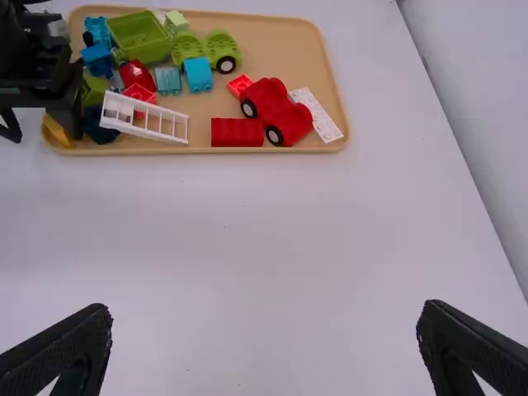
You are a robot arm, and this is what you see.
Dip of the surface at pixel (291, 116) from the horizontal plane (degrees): 10
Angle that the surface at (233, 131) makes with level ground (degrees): 7
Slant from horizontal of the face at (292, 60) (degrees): 0
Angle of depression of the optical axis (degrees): 61
